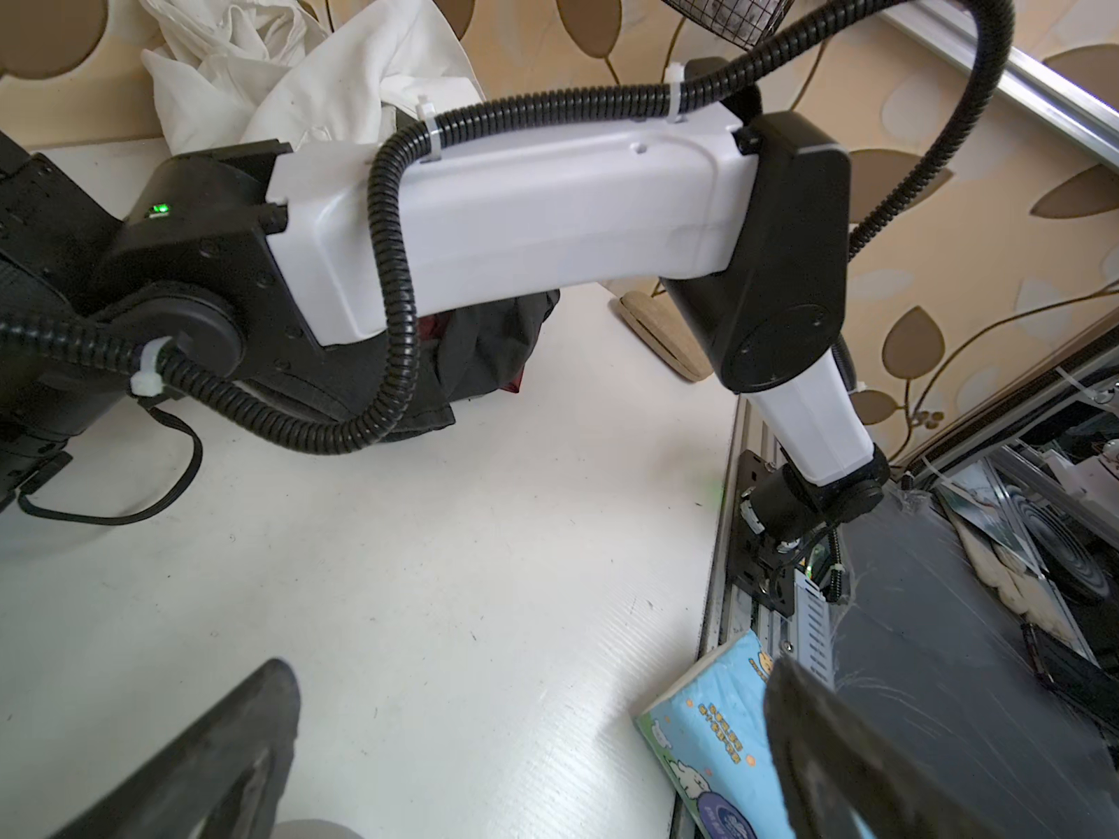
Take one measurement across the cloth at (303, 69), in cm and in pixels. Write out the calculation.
Actual size ≈ 27.1 cm
Edge pixels: (152, 77), (468, 62)
Apparent size = sqrt((468 - 152)^2 + (77 - 62)^2) = 316 px
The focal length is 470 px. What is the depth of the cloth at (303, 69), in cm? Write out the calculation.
Distance from the camera = focal length * actual size / apparent size = 470 * 27.1 / 316 = 40.3 cm
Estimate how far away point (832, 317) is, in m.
0.187
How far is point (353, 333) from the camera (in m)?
0.168
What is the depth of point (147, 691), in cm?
22.7
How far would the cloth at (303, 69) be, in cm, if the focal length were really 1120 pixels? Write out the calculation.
Distance from the camera = focal length * actual size / apparent size = 1120 * 27.1 / 316 = 96.1 cm
